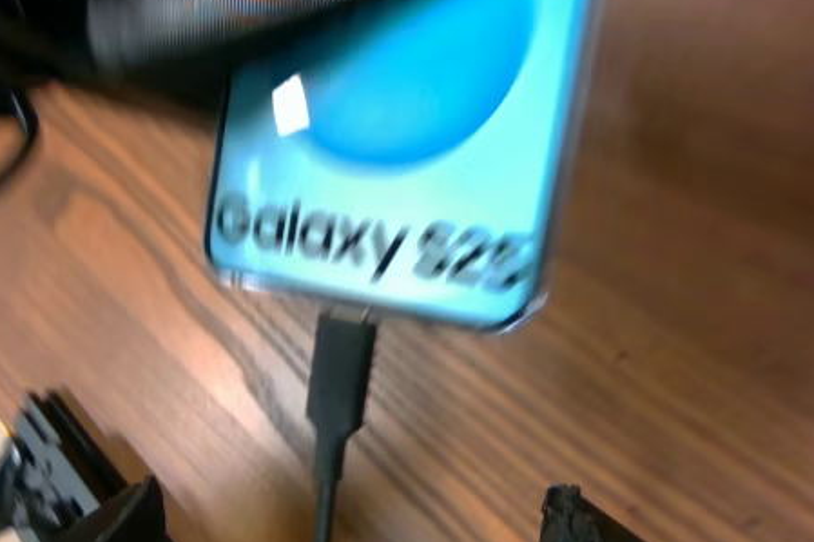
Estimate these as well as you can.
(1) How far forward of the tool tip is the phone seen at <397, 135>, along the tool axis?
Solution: 39 millimeters.
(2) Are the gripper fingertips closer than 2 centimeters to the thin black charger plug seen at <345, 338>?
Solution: No.
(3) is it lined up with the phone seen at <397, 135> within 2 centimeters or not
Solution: No.
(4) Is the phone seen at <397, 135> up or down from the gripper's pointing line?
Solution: Up.
